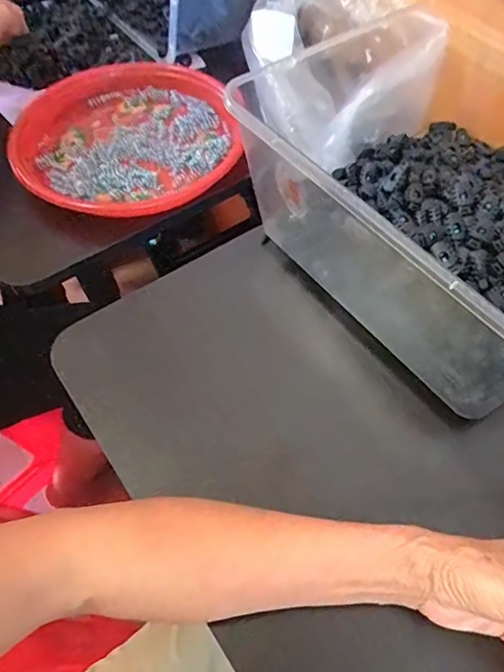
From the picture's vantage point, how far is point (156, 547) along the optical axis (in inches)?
11.19

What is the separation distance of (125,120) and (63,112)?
66 millimetres

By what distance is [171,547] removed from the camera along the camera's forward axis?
28.5cm

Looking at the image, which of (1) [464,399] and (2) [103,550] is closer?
(2) [103,550]

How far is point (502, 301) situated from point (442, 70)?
0.288m

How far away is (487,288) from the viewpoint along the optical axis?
0.353 metres

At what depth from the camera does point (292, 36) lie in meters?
0.569

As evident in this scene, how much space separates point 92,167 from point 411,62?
0.337 metres

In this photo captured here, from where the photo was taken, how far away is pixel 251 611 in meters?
0.298

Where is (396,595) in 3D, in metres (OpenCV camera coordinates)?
(0.085, 0.152, 0.286)

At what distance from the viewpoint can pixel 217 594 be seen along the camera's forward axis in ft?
0.924

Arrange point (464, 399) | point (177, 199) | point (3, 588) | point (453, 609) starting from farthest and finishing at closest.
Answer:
point (177, 199) → point (464, 399) → point (453, 609) → point (3, 588)

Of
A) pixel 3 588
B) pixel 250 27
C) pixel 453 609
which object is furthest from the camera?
pixel 250 27

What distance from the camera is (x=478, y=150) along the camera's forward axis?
0.508 meters

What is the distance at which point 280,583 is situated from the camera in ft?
0.935

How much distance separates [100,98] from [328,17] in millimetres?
291

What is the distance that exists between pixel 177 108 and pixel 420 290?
382 millimetres

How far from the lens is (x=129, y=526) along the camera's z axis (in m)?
0.288

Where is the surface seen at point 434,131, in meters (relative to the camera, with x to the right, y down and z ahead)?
(0.190, -0.212, 0.511)

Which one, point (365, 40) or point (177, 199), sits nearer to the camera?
point (177, 199)

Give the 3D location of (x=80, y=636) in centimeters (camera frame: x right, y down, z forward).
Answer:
(-24.6, 43.2, 73.1)

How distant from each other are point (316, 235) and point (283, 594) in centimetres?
28.9

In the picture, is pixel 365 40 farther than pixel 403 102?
Yes
